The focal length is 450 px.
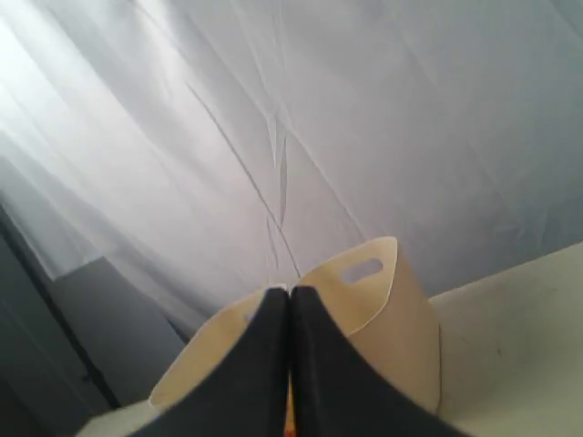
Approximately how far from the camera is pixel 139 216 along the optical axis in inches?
39.91

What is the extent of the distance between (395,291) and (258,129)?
0.437m

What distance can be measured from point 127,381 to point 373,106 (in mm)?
1076

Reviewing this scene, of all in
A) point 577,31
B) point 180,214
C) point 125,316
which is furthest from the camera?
point 125,316

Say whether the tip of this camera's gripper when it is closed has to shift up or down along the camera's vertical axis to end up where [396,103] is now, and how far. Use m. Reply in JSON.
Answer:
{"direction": "up", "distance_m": 0.195}

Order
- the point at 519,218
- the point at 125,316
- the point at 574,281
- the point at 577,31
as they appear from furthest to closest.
the point at 125,316
the point at 519,218
the point at 577,31
the point at 574,281

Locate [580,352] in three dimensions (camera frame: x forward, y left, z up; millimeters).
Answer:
(463, -297, -155)

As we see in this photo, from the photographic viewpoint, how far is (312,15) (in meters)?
0.733

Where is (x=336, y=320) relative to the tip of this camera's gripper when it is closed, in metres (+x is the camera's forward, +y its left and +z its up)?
(0.591, -0.074, -0.156)

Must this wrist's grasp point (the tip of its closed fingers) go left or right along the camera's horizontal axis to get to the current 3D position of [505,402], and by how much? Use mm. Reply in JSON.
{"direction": "right", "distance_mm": 219}

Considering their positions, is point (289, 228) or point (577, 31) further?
point (289, 228)

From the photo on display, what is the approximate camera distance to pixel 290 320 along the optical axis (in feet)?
0.319

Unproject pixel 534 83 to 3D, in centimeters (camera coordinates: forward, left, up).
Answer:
(68.1, -36.7, 17.8)

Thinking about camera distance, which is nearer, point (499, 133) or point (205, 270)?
point (499, 133)

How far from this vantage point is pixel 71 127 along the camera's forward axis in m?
0.968

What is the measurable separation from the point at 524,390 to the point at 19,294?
132.5 centimetres

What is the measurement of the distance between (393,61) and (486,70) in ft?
0.465

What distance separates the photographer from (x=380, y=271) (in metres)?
0.691

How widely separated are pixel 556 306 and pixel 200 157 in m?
0.646

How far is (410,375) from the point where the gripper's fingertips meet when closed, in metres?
0.400

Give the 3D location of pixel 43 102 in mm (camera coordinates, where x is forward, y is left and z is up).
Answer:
(968, 527, 211)

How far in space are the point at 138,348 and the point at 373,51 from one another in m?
0.996

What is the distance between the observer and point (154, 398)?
59.5 cm

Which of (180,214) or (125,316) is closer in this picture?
(180,214)

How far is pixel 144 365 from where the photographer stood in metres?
1.266

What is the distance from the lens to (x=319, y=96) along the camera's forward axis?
30.62 inches

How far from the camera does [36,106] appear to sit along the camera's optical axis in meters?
0.976
